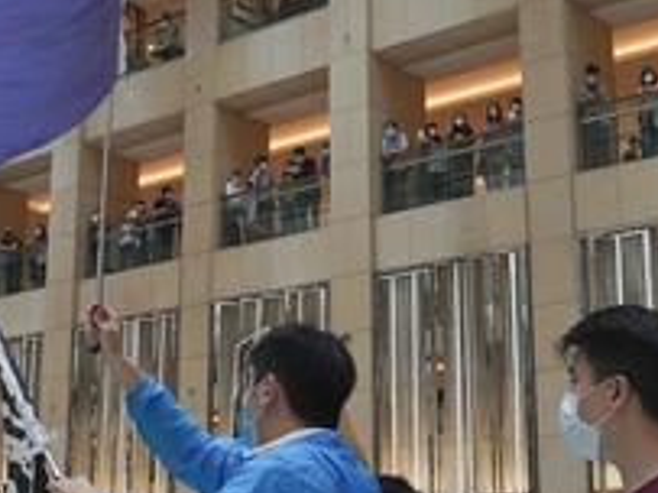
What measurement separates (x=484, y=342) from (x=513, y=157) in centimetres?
223

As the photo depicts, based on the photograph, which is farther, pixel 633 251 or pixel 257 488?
pixel 633 251

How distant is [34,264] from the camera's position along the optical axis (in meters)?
23.4

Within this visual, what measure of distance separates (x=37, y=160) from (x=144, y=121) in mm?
2977

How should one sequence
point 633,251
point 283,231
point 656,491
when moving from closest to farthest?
1. point 656,491
2. point 633,251
3. point 283,231

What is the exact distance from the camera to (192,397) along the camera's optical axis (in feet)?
67.5

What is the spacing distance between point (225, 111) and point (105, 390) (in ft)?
14.3

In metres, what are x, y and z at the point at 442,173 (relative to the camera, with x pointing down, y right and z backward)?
(-0.90, 1.37, -18.94)

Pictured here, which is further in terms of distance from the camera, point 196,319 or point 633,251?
point 196,319

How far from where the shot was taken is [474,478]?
58.5 feet

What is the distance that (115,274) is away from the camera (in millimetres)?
22340

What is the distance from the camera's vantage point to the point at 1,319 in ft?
77.1

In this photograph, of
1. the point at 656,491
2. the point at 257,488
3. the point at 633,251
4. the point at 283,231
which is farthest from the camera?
the point at 283,231

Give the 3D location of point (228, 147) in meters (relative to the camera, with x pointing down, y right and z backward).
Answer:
(-1.42, -1.45, -21.96)

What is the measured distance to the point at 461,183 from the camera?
18719mm

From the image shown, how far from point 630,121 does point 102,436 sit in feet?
29.1

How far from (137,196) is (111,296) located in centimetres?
375

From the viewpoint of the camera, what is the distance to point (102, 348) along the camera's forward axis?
3653 mm

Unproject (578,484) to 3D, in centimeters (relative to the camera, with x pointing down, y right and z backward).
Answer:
(250, 262, -1682)

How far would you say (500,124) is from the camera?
737 inches

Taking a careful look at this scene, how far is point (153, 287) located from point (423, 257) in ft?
15.4

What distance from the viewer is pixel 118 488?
21515mm
